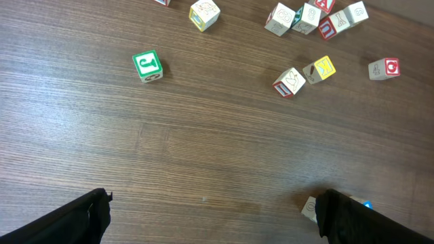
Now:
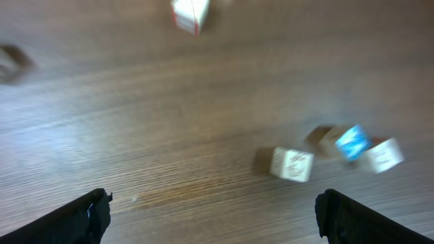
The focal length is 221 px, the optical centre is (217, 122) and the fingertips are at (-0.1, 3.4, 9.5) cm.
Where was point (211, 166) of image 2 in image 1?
[264, 194]
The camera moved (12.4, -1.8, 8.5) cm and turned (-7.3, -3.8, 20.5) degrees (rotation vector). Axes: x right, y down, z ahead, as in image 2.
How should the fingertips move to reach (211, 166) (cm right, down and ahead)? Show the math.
Match in image 1: (264, 194)
Lens distortion: small
With the camera's turn undone = (264, 194) rotated by (7.3, 3.8, -20.5) degrees = (295, 142)
Parallax in x = 295 − 211 = 84 px
Pixels from centre = 295 − 217 = 78 px
Depth = (focal length × move right − pixels from centre × move ahead) / parallax = (221 × 12.4 − 78 × 8.5) / 84 = (2740.4 − 663) / 84 = 2077.4 / 84 = 24.7 cm
Right of the camera = (x − centre x) × depth / focal length = (211 − 217) × 24.7 / 221 = -0.7 cm
Down from the camera = (y − centre y) × depth / focal length = (166 − 122) × 24.7 / 221 = 4.9 cm
From the fingertips = (right, down, depth) − fingertips = (-0.7, 4.9, 24.7) − (-0.1, 3.4, 9.5) = (-0.6, 1.5, 15.2) cm
Is that point where the fingertips would close? no
